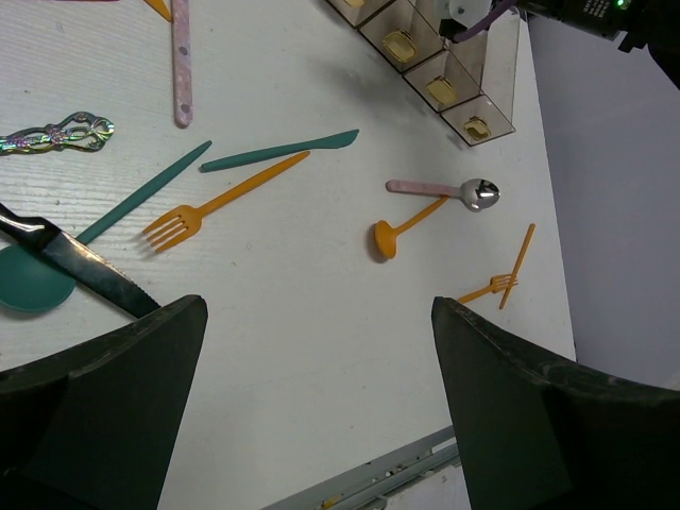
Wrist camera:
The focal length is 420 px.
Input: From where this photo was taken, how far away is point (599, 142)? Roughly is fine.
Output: 771 millimetres
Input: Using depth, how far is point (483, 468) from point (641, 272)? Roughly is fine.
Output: 802 millimetres
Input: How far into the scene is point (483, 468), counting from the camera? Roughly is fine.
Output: 100 millimetres
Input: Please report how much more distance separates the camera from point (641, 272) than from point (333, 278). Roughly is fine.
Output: 331 millimetres
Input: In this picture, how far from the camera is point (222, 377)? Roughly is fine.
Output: 310 millimetres
